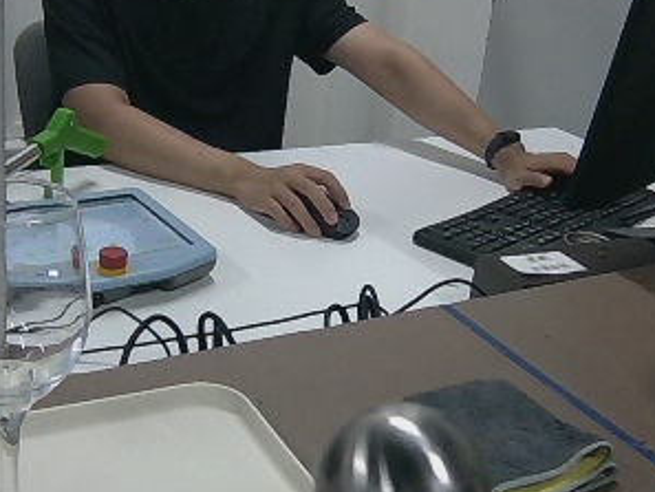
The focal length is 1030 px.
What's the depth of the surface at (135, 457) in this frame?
62.5cm

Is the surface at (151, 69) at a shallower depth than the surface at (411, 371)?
Nope

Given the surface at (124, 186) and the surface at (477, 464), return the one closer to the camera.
The surface at (477, 464)

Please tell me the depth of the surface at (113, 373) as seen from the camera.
71.7cm

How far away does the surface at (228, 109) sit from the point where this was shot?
165.7cm

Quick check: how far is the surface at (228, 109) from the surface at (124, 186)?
35.0cm

